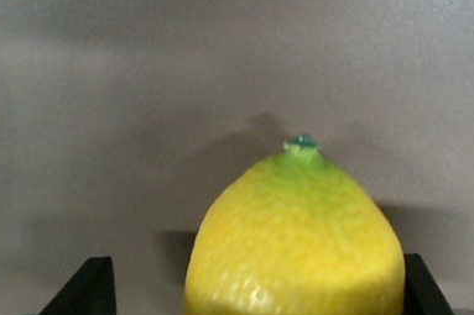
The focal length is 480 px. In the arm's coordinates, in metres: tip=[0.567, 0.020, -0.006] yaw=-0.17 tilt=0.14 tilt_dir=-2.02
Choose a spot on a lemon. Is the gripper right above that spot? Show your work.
Lemon: pixel (295, 272)
Where the gripper would land: (255, 261)
Error right in the picture ≈ 0.015 m
Error up in the picture ≈ 0.032 m (measured parallel to the ground, though from here the point appears below the landing spot)
Picture right, in the arm's axes = (cos(yaw), sin(yaw)) = (cos(-0.17), sin(-0.17)) = (0.986, -0.169)
Picture up, in the arm's axes = (-sin(yaw), cos(yaw)) = (0.169, 0.986)
Move = error right * picture right + error up * picture up = 0.015 * (0.986, -0.169) + 0.032 * (0.169, 0.986) = (0.020, 0.029) m
New position = tip + move = (0.567, 0.020) + (0.020, 0.029) = (0.587, 0.049) m
Distance to move = sqrt(0.020^2 + 0.029^2) = 0.035 m
Lined up (within 0.02 m)? 0.035 >= 0.02, so no
